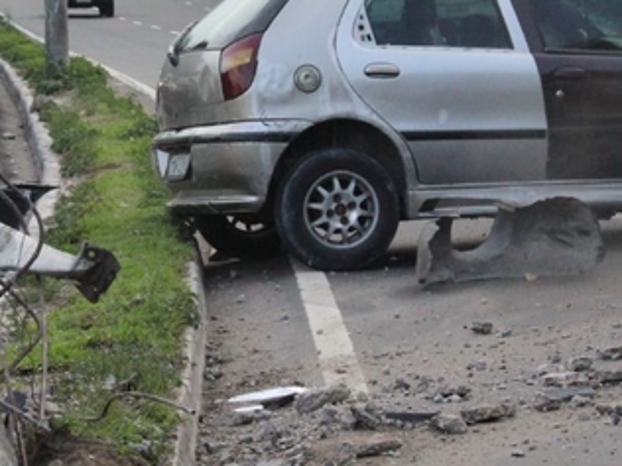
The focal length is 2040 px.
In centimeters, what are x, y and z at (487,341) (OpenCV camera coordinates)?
(76, 47, 887)

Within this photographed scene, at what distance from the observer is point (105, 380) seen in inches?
303

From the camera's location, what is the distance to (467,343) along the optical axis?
8.87m

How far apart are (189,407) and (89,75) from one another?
1759cm

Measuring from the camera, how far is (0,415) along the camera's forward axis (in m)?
5.98

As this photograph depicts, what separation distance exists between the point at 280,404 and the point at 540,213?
105 inches

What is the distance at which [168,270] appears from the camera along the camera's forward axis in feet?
34.1

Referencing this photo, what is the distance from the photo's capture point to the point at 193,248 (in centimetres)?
1136

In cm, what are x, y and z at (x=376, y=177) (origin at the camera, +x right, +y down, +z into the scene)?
(35, -29, 1075)

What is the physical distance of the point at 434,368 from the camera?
27.6 ft

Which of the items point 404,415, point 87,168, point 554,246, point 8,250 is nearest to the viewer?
point 8,250

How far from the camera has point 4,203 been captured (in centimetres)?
648

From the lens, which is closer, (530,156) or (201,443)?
(201,443)

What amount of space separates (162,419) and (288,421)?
72 centimetres

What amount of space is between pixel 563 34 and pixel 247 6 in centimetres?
175

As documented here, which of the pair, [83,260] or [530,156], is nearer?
[83,260]

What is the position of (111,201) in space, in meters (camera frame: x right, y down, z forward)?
(-1.30, -0.20, 13.26)

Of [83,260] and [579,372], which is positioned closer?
[83,260]

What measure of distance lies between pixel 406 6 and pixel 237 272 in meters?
1.75

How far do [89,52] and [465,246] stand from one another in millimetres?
27772

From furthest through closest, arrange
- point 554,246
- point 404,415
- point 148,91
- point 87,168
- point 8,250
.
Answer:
point 148,91, point 87,168, point 554,246, point 404,415, point 8,250

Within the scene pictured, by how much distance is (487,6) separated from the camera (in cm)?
1095

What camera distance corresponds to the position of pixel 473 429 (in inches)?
289
